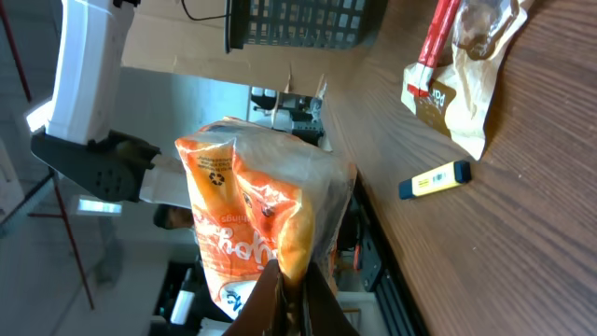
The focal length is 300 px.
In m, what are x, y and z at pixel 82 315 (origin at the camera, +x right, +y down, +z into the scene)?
(-3.006, 2.089, 4.221)

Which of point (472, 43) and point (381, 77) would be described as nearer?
point (472, 43)

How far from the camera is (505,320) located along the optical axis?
0.245 metres

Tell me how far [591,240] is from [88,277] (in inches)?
216.02

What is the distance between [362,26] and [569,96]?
0.419 metres

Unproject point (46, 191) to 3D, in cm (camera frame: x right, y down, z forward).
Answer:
(-295.1, 29.6, 353.9)

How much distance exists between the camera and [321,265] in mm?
98

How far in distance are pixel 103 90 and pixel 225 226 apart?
36.4cm

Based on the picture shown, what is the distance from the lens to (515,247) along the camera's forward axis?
245mm

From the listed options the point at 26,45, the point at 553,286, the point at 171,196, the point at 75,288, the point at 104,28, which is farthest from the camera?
the point at 75,288

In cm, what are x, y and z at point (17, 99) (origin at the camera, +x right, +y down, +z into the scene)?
(-297.9, -72.1, 320.6)

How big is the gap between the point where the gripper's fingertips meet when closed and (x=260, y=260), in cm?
2.2

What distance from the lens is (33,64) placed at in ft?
10.815

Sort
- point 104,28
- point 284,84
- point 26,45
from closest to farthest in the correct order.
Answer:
point 104,28 < point 284,84 < point 26,45

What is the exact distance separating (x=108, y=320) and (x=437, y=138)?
17.410 ft

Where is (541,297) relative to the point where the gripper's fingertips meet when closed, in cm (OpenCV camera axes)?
(18.0, 6.0, 12.4)

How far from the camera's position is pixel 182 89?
3.721 meters

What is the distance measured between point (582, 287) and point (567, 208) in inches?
2.01

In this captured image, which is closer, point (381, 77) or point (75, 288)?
point (381, 77)

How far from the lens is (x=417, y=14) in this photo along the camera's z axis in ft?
1.490

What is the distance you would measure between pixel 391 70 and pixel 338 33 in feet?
0.449

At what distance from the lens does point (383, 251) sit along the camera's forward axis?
1.461 ft

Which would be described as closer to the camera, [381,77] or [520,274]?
[520,274]

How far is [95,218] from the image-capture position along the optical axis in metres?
4.397

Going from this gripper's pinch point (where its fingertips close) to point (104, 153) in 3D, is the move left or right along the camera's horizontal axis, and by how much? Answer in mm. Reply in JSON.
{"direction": "left", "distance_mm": 256}

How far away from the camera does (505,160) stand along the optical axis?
266mm

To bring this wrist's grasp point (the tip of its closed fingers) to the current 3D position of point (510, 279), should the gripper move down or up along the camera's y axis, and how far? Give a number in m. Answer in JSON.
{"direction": "down", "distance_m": 0.057}
